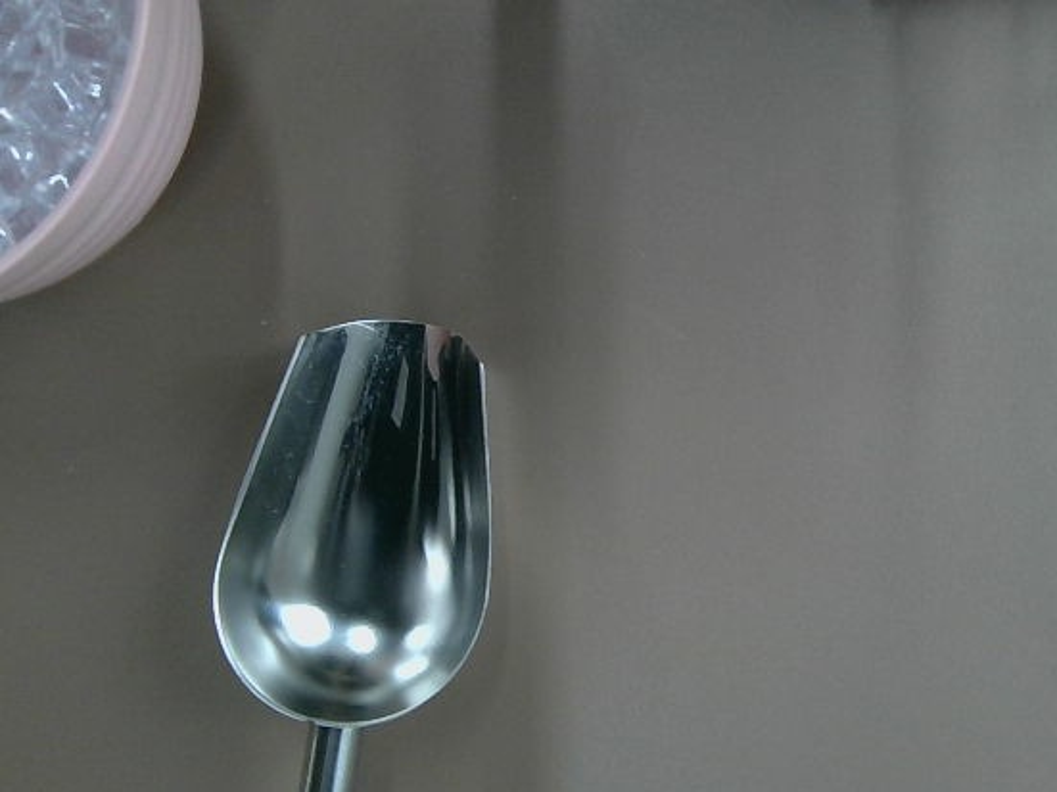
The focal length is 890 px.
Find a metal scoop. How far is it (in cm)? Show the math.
Pixel: (352, 583)
Endpoints: (215, 620), (480, 620)
Size in the image = 480 - 215 = 265 px
Actual size ≈ 9.5 cm
Distance from the camera = focal length × actual size / size in the image = 890 × 9.5 / 265 = 31.9 cm
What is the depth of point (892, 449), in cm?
34.4
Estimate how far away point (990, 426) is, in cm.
34.1
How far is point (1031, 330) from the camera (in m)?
0.338
